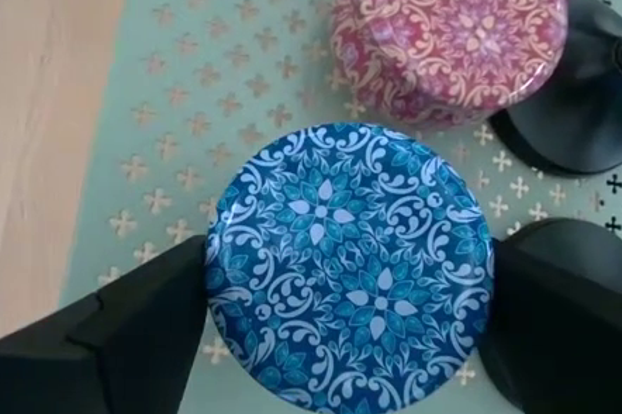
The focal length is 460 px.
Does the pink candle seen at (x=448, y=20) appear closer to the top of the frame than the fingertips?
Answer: yes
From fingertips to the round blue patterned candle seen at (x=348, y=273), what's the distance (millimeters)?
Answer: 16
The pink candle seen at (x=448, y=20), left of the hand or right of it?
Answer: right
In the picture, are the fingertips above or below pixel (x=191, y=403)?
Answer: above
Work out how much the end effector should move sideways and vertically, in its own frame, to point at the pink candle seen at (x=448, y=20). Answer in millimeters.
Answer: right by 26 / up by 53
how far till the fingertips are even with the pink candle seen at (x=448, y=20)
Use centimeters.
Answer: 2.5
